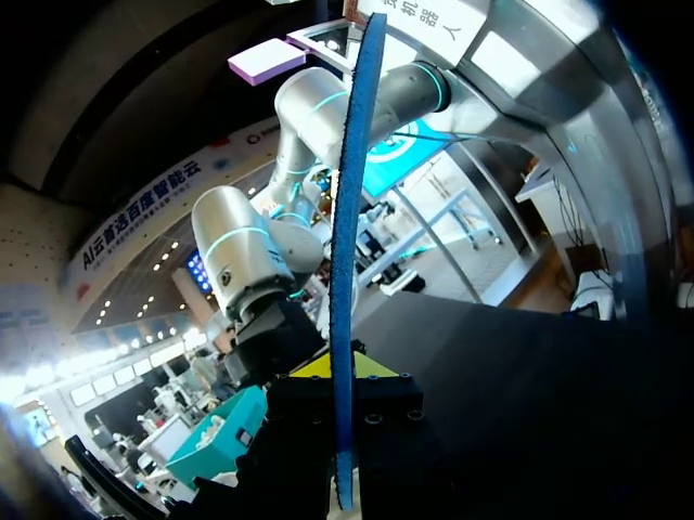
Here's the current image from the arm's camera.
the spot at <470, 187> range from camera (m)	1.70
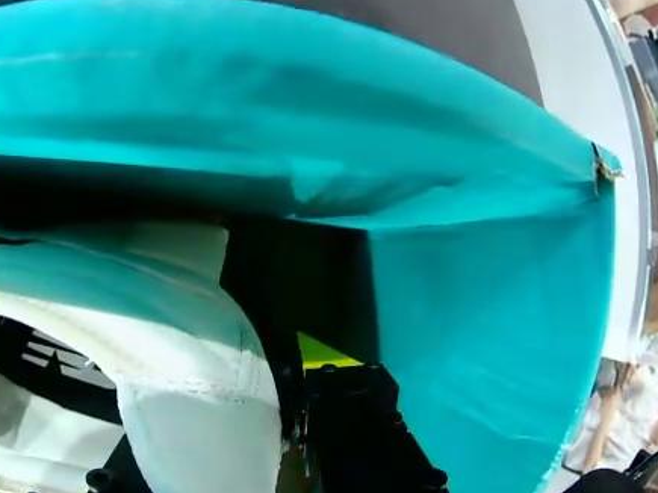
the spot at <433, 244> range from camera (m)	0.11
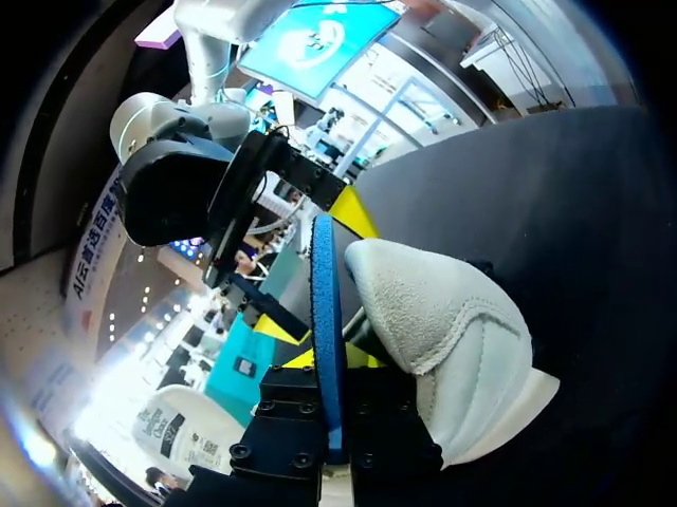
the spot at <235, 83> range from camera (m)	4.22
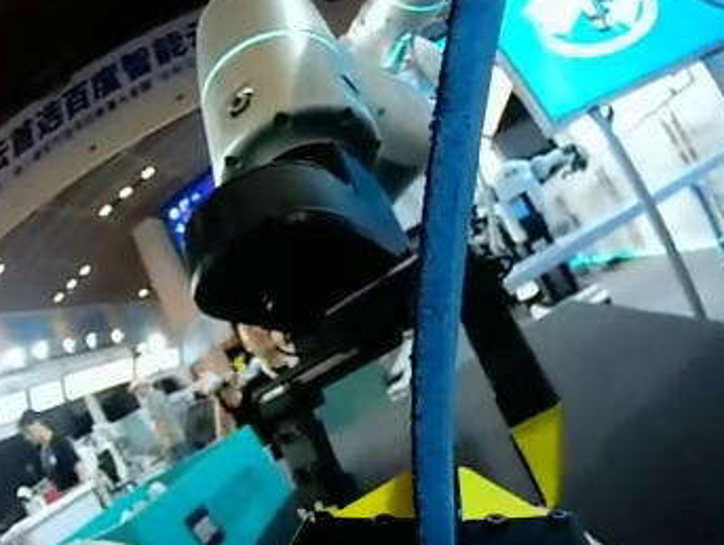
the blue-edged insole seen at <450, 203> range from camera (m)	0.06
